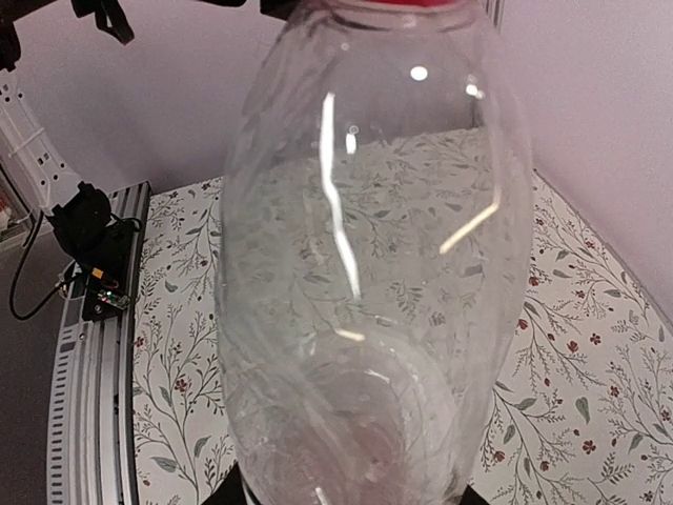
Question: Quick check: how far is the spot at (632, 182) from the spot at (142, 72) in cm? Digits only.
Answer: 80.6

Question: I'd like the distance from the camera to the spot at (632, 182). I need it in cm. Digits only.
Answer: 40.7

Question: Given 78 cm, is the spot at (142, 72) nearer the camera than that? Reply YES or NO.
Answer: YES.

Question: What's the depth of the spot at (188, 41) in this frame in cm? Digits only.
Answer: 48.8

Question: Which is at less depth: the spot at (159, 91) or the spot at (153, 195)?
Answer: spot at (159, 91)

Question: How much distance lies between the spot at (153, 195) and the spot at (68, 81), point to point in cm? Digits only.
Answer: 29.3

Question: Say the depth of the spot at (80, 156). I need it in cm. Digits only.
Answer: 55.5

